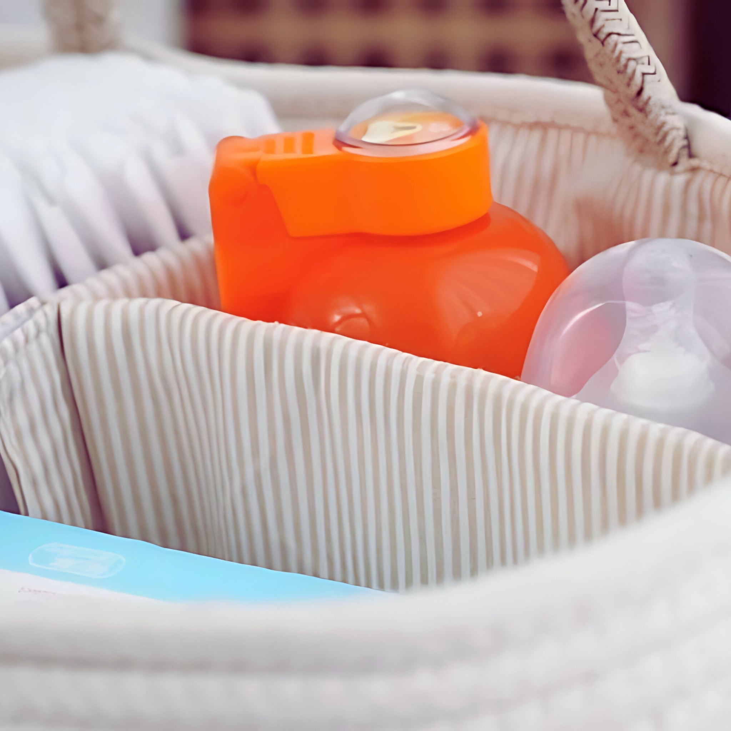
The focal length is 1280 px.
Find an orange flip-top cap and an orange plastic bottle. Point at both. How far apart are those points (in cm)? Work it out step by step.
Orange flip-top cap: at (364, 184), depth: about 37.3 cm
Orange plastic bottle: at (382, 234), depth: about 37.7 cm
Offset in the image plane: about 1.5 cm
Depth offset = 37.7 - 37.3 = 0.4 cm
Straight-line distance = sqrt(offset in the image plane^2 + depth offset^2) = sqrt(1.5^2 + 0.4^2) = 1.6 cm
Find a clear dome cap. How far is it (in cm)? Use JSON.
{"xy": [404, 124], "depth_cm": 38.5}
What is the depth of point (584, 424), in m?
0.318
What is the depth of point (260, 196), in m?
0.389
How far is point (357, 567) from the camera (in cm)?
37.2
